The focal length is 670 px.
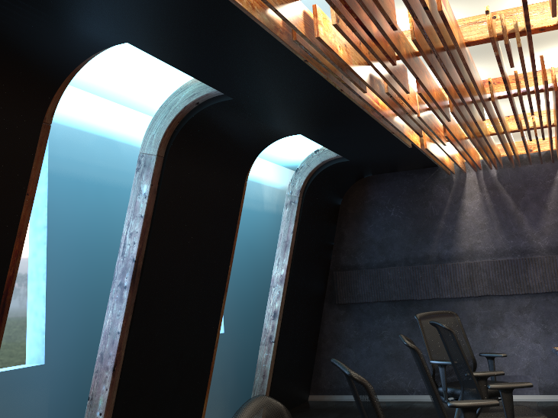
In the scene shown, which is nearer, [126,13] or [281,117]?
[126,13]

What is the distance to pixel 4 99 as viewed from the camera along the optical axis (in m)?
3.81

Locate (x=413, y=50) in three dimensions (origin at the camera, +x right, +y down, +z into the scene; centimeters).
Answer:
(94, -111, 462)

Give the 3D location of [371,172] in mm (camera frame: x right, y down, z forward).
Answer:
(1309, -520, 9569)

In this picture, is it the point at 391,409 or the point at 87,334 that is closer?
the point at 87,334

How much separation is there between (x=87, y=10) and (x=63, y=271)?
316 cm

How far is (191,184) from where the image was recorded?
5.95m

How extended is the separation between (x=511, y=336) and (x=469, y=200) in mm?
1792

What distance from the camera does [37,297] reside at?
583 cm

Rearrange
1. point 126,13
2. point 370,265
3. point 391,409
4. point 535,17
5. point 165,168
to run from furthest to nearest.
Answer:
point 370,265 → point 391,409 → point 165,168 → point 535,17 → point 126,13

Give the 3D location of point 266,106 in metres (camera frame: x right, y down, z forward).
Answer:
(-0.10, -0.87, 5.60)

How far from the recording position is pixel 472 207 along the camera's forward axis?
927 centimetres

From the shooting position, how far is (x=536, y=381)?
884cm

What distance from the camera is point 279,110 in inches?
228

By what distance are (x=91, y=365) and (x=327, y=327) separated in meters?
4.34

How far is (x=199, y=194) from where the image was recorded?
20.0 ft

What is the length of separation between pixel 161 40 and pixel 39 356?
315 cm

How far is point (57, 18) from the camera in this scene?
3.53 m

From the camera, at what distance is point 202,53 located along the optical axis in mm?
4234

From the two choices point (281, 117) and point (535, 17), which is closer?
point (535, 17)

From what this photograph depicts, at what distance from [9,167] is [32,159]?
0.61ft

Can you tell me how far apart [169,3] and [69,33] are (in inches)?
27.0

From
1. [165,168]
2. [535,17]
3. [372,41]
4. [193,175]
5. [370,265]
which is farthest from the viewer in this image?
[370,265]
